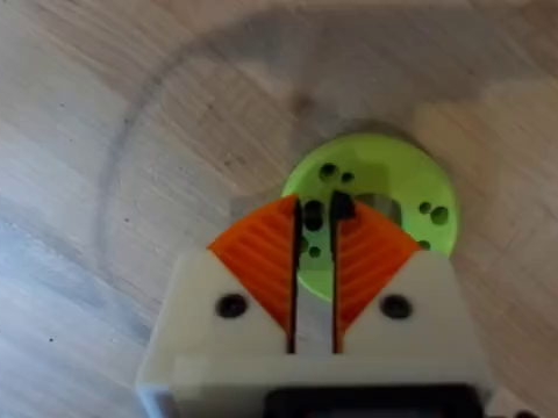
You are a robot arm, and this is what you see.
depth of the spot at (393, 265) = 0.162m
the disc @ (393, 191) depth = 0.207m
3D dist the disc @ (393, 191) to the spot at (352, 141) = 0.032m
